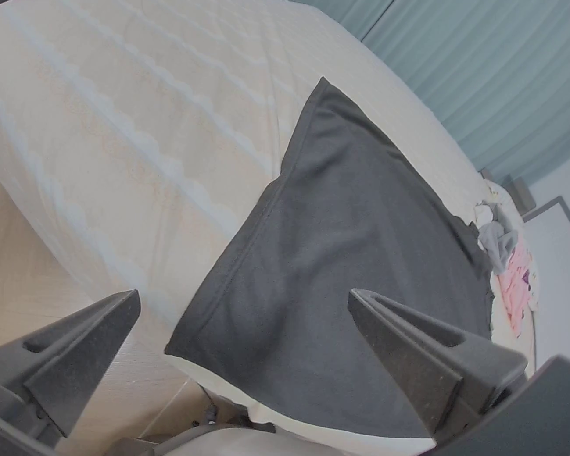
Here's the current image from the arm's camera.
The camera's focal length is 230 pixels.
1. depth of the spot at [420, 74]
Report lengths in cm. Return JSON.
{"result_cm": 119.6}
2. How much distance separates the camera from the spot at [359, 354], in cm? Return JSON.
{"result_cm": 18.9}
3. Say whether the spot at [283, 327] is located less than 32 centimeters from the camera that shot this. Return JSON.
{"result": true}
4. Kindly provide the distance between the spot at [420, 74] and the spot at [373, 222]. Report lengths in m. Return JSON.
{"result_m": 1.568}
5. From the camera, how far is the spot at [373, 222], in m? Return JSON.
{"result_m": 0.268}
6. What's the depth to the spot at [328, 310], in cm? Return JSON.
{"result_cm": 18.6}
